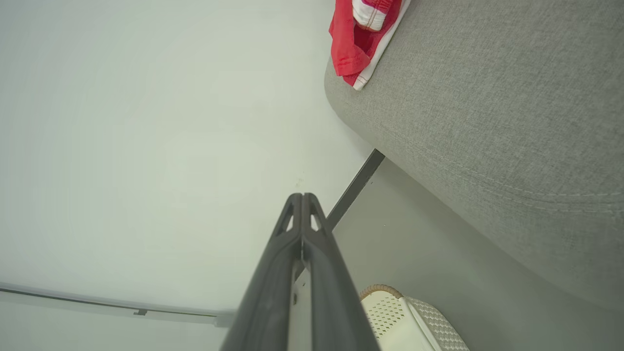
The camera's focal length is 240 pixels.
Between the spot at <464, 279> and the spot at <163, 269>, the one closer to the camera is the spot at <464, 279>.
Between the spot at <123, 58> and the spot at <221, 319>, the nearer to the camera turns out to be the spot at <123, 58>.
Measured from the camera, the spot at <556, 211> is 14 centimetres away.
